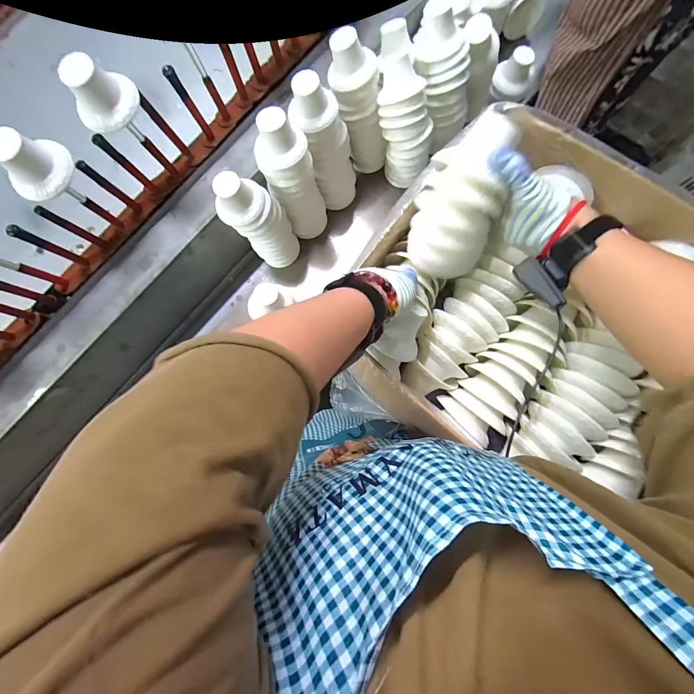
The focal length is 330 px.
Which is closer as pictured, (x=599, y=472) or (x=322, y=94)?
(x=599, y=472)

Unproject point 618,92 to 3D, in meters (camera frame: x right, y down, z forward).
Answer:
(0.684, -0.641, 0.821)

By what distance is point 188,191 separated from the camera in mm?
701

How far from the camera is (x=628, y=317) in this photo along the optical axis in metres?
0.33

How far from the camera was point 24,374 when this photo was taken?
2.221 ft

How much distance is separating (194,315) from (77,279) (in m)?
0.25

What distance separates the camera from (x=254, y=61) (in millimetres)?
655

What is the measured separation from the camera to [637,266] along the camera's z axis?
0.32 m

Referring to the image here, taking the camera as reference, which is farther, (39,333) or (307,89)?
(39,333)

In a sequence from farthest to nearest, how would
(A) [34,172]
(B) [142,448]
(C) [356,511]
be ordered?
(A) [34,172], (C) [356,511], (B) [142,448]

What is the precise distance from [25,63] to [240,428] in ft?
4.52

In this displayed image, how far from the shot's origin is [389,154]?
0.76 metres

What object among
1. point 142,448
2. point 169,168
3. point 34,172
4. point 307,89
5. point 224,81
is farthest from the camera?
point 224,81

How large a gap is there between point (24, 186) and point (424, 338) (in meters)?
0.65

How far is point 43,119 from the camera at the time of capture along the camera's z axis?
0.95 metres

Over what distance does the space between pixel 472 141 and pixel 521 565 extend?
0.38 m

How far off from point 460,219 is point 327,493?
32.6 centimetres

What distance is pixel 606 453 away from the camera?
0.43m

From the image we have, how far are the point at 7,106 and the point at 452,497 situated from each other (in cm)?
144.6

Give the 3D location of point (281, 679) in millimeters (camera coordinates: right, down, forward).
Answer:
(-29, 148, 145)

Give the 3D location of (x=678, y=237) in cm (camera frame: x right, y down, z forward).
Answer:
(45.4, -15.0, 44.6)

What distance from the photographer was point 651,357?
1.066 feet
